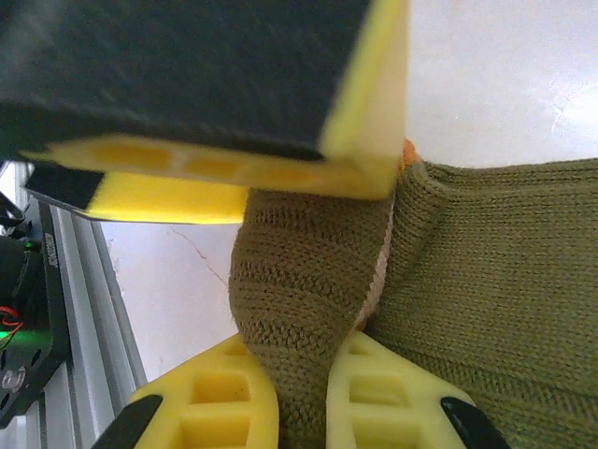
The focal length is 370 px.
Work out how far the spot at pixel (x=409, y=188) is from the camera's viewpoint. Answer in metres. ~0.091 meters
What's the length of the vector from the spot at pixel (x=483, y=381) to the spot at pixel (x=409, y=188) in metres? ~0.046 meters
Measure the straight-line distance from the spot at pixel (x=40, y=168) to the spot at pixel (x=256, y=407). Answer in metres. ~0.084 meters
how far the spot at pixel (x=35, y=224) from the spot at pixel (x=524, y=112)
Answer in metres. ~0.335 meters
